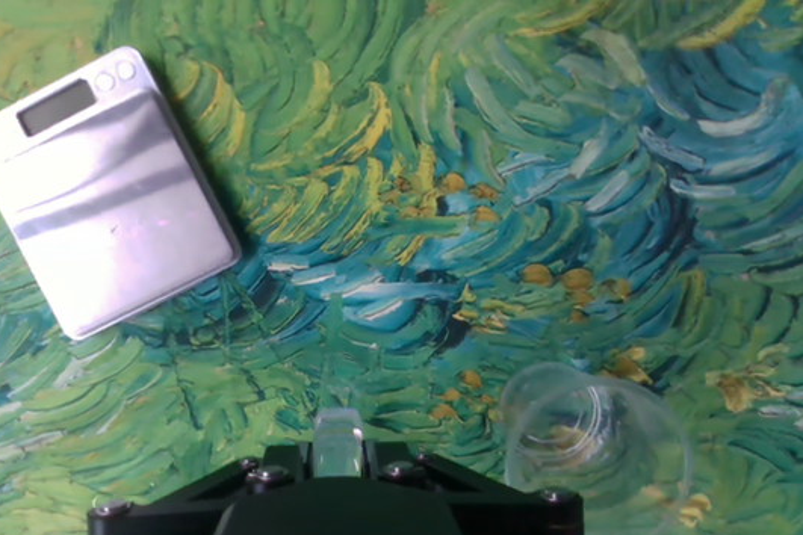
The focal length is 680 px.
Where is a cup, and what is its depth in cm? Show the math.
Location: (596, 437)
Edge pixels: (507, 436), (690, 482)
Size in pixels = √((690 − 507)² + (482 − 436)²) = 189 px
Real size ≈ 10.1 cm
Depth = focal length × real size ÷ size in pixels = 680 × 10.1 ÷ 189 = 36.3 cm
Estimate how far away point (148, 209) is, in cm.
35.7
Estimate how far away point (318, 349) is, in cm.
37.3
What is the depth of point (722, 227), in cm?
36.0
